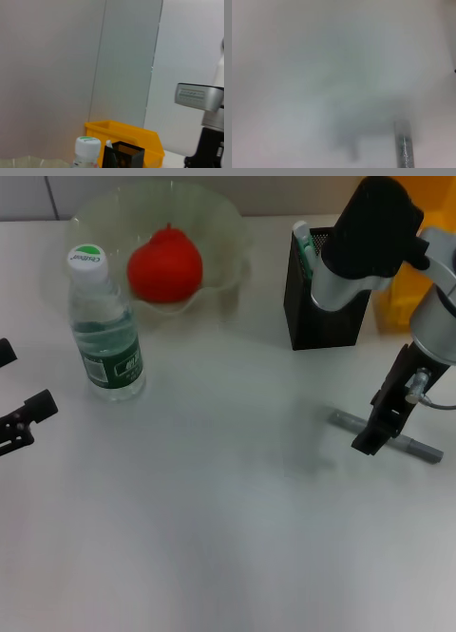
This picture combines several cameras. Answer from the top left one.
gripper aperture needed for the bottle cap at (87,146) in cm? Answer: 3.1
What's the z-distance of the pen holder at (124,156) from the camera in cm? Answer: 46.9
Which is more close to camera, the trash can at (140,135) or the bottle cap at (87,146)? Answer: bottle cap
